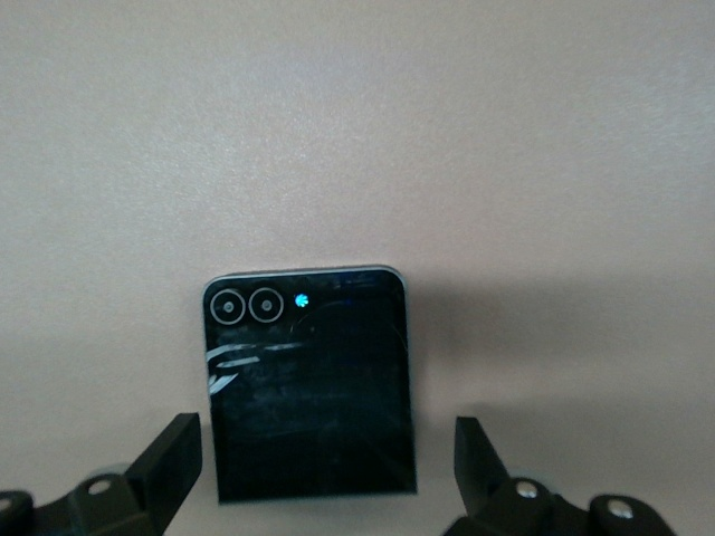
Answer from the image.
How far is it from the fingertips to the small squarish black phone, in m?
From the fingertips, the distance to the small squarish black phone comes to 0.032 meters.
